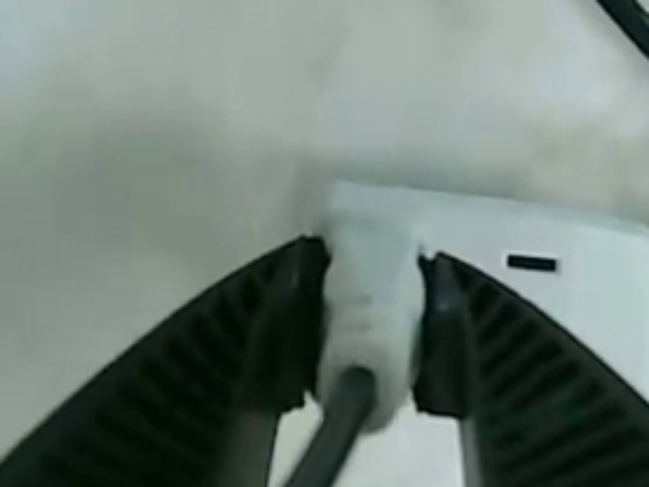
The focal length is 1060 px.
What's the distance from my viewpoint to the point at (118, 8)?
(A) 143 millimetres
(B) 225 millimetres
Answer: A
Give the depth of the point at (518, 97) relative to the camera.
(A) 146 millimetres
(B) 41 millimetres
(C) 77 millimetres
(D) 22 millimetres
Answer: A
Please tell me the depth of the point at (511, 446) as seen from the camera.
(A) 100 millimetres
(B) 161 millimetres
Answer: A
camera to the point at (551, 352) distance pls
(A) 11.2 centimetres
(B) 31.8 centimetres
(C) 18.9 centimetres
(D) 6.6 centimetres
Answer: A
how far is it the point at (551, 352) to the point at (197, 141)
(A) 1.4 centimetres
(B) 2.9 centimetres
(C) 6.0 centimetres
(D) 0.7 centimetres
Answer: C
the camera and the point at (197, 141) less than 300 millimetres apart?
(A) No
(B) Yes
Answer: B
